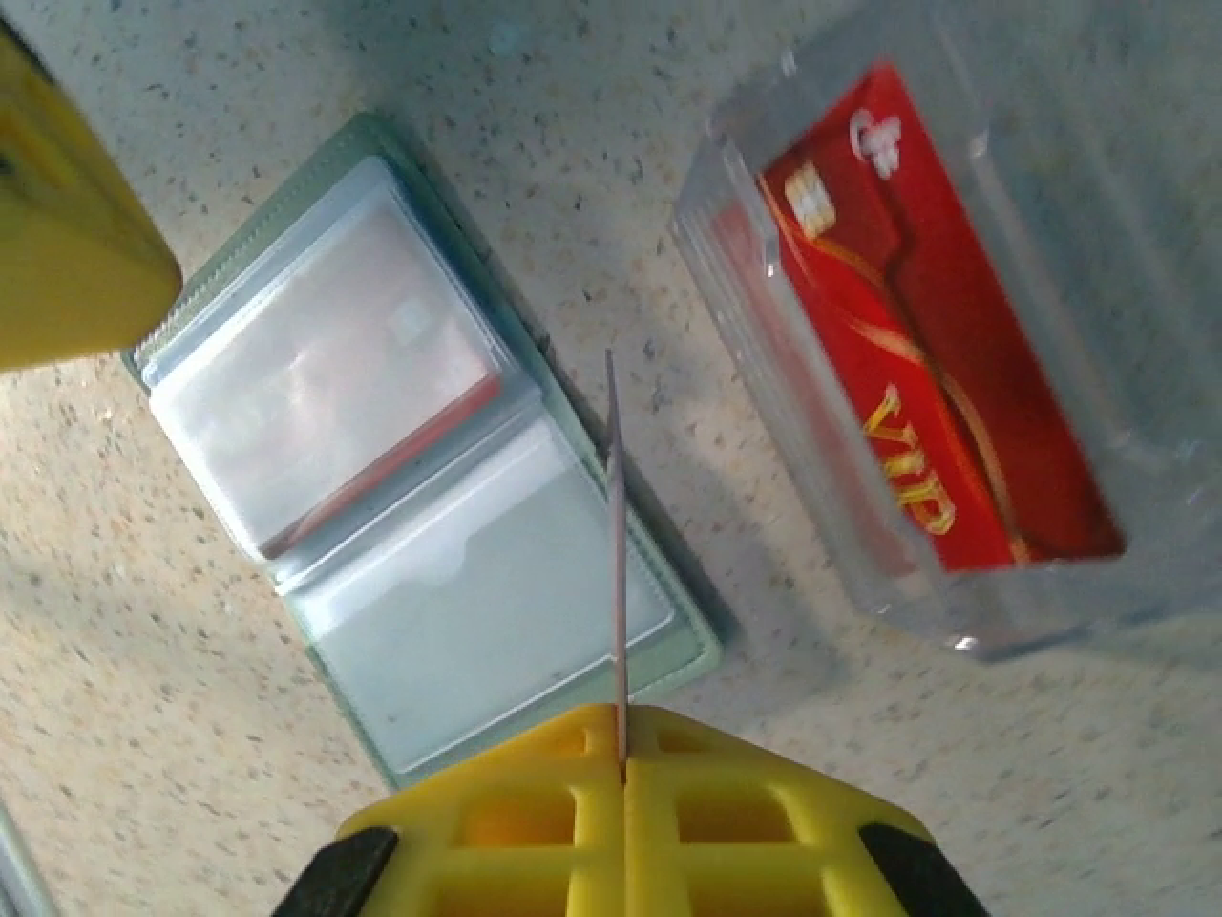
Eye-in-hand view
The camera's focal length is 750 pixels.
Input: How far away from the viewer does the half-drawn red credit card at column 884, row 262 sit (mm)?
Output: About 127mm.
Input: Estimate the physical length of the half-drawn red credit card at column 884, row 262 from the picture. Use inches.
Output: About 3.3in, I think.
